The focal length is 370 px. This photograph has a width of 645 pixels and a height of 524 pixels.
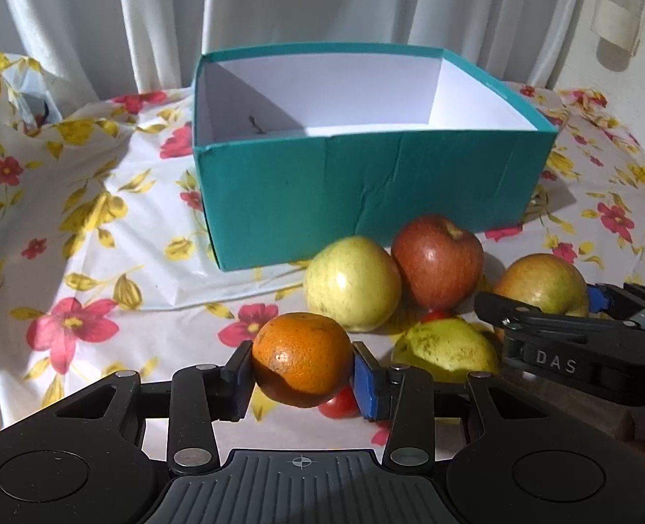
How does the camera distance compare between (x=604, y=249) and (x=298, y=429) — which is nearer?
(x=298, y=429)

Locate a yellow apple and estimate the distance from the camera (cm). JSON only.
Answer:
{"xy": [352, 285], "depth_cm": 20.8}

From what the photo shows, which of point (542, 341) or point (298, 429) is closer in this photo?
point (542, 341)

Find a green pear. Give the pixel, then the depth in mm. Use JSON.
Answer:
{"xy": [446, 350], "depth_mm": 175}

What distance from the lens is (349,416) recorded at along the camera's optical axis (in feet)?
0.666

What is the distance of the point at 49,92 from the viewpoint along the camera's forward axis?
0.388m

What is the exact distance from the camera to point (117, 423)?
0.215 ft

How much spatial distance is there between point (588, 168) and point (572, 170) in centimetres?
5.1

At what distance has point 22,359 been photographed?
0.201 meters

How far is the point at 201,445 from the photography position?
0.063 meters

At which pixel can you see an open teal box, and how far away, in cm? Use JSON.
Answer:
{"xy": [372, 198], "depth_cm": 24.7}

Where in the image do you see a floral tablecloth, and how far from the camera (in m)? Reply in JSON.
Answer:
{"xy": [54, 256], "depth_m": 0.270}

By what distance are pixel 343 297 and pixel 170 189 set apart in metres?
0.216

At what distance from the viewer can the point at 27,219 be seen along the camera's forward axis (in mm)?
297

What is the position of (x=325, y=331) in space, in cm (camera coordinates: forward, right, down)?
(12.9, 0.1, 2.5)

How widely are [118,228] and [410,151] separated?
0.254 metres

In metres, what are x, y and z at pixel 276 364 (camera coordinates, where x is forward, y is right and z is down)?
(0.122, -0.015, 0.035)

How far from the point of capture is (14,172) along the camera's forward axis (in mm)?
291

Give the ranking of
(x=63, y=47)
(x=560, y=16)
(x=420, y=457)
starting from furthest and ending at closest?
(x=560, y=16) → (x=63, y=47) → (x=420, y=457)

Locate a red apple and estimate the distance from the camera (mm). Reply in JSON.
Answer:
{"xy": [436, 258], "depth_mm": 223}

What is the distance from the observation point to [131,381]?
0.084 metres

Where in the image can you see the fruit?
[338,406]

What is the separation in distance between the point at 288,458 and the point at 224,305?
0.656ft
